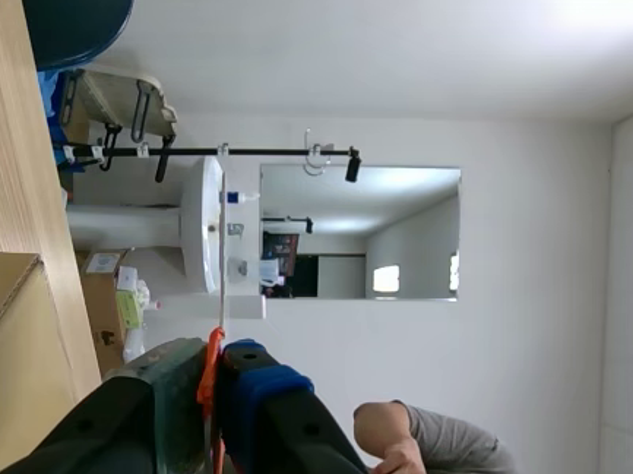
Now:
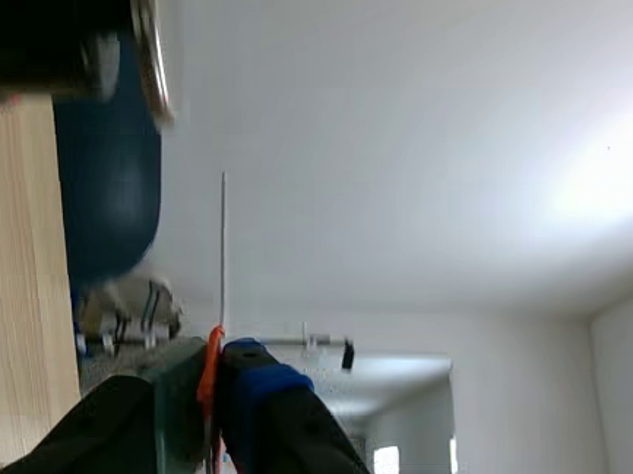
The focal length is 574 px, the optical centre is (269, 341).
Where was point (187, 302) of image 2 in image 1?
[180, 107]
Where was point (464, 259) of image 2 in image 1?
[486, 55]
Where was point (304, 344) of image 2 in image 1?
[307, 154]
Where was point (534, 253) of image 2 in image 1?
[565, 47]
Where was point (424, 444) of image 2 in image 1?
[425, 261]
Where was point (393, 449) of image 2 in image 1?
[394, 268]
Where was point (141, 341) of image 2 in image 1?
[133, 151]
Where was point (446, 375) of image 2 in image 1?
[454, 187]
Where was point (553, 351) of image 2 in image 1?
[569, 163]
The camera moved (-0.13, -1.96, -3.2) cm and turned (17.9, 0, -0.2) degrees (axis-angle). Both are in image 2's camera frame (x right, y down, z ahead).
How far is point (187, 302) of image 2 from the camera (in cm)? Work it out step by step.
Same point in image 1: (180, 107)
Lens distortion: small
With the camera's turn undone = (180, 107) rotated by (-17.9, 0, 0.2) degrees = (187, 298)
Parallax in y = 298 - 302 = -4 px, too small to triangulate
Estimated depth ~ 252.5 cm
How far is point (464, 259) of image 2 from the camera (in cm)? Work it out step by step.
Same point in image 1: (486, 55)
Lens distortion: small
With the camera's turn undone = (486, 55) rotated by (-17.9, 0, 0.2) degrees = (466, 255)
Parallax in y = 255 - 259 = -4 px, too small to triangulate
Estimated depth ~ 205.8 cm
